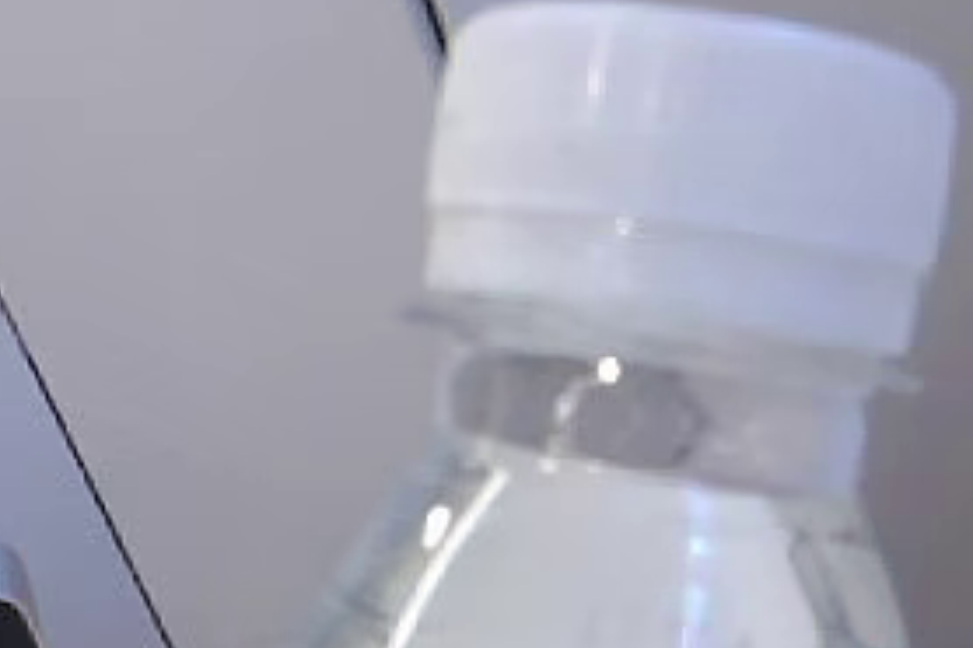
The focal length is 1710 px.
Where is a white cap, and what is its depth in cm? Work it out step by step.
Pixel: (659, 169)
Endpoints: (436, 142), (943, 200)
Apparent size = sqrt((943 - 436)**2 + (200 - 142)**2) = 510 px
Physical size ~ 3.1 cm
Distance from the camera = focal length * physical size / apparent size = 1710 * 3.1 / 510 = 10.4 cm
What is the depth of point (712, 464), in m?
0.101
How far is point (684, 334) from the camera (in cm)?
9.9
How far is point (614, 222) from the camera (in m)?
0.098
